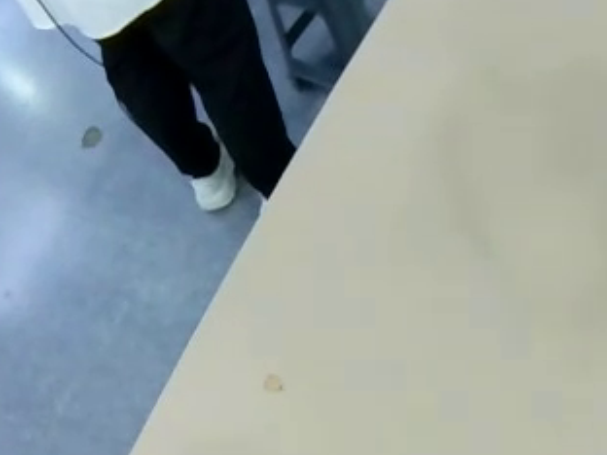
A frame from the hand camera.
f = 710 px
Q: distance from camera to the point at (458, 259)? Report lengths in cm.
A: 62.4 cm
Q: Distance of the point at (117, 125) from the lens? Report lengths in cm.
A: 219.5 cm
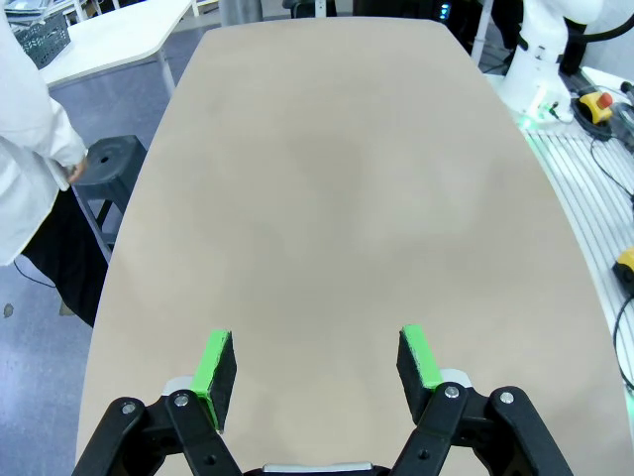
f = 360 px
Q: distance from camera to the point at (576, 227)? Report lengths in cm.
A: 56.8 cm
Q: Distance of the point at (120, 305) from the lens? Report lengths in cm.
A: 36.1 cm
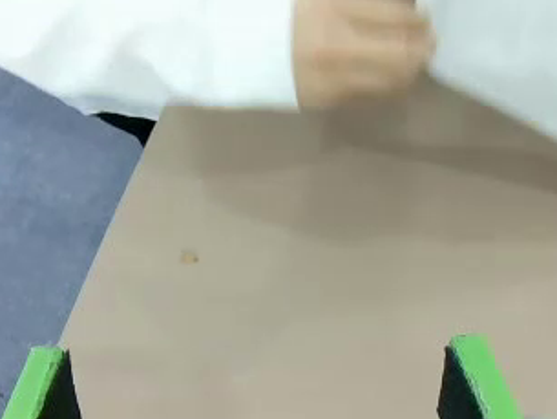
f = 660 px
Q: distance from camera to the point at (375, 222)? Report lengths in cm.
A: 63.4 cm
Q: Distance of the point at (50, 145) from the lens? Report lengths in cm.
A: 188.3 cm
